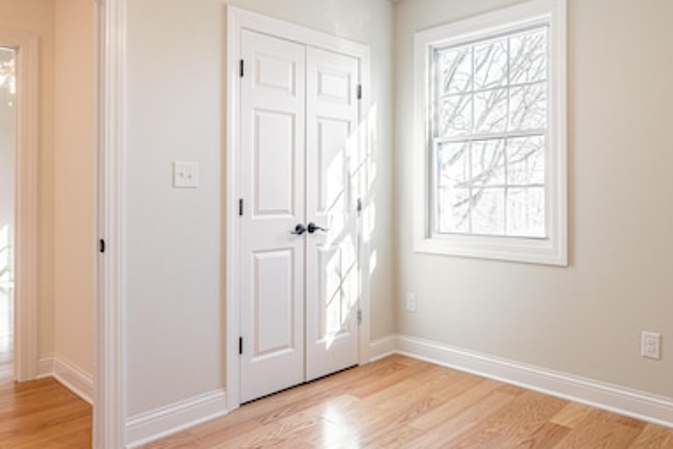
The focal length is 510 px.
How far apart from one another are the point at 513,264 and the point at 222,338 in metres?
1.75

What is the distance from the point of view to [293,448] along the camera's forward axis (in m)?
2.38

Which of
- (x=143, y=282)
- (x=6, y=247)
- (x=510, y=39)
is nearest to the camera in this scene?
(x=143, y=282)

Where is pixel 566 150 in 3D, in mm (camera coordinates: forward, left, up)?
(2770, -1305, 419)

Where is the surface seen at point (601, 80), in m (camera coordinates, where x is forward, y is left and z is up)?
(2.63, -1.44, 0.78)

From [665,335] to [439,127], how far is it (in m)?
1.85

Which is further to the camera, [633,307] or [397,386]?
[397,386]

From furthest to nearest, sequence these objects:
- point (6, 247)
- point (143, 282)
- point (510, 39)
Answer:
point (6, 247) > point (510, 39) > point (143, 282)

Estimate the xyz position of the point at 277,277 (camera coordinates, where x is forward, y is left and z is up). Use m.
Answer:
(3.03, 0.34, -0.31)

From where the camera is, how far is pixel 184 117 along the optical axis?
2.58 metres

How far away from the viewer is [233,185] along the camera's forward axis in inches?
109

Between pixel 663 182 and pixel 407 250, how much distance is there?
5.58 feet

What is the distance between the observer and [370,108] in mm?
3493

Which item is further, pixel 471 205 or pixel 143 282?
pixel 471 205

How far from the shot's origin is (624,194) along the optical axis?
257 cm

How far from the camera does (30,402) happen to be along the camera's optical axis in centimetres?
300

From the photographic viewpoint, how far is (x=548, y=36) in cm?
284

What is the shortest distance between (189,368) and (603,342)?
2.21m

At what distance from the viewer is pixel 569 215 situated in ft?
9.12

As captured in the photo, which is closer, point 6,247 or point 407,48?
point 407,48

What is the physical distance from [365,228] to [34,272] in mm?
2135

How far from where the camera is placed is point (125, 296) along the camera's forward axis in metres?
2.41

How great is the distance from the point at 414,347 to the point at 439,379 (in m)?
0.46
